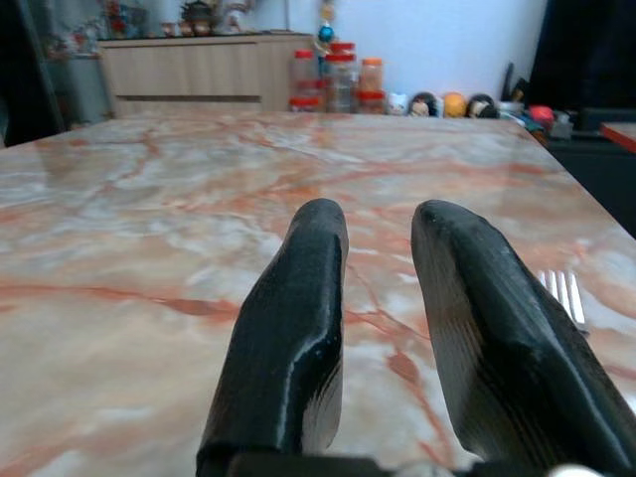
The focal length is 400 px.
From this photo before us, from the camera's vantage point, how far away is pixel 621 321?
0.236m

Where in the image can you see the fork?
(561, 293)

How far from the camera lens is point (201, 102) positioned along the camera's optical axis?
1221 mm

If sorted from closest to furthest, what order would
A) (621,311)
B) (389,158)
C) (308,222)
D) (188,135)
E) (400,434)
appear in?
1. (308,222)
2. (400,434)
3. (621,311)
4. (389,158)
5. (188,135)

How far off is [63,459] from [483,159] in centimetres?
54.2

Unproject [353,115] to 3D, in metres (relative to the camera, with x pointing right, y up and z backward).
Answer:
(0.074, 0.252, -0.858)

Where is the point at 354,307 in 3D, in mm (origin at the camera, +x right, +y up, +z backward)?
(22, -47, -249)

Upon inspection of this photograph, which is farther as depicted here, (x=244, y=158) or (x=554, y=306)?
(x=244, y=158)

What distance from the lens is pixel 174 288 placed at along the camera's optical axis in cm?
26.9

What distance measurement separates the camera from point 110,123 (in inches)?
32.06

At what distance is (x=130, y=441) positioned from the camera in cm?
16.3

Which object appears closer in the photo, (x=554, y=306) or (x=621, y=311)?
(x=554, y=306)

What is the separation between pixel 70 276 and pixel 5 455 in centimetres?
14.8

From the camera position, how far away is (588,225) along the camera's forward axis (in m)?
0.362

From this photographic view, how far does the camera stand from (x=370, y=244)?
1.072 ft

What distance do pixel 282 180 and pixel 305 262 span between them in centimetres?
42.4

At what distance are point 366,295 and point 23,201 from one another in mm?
387

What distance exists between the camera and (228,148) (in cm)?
63.2
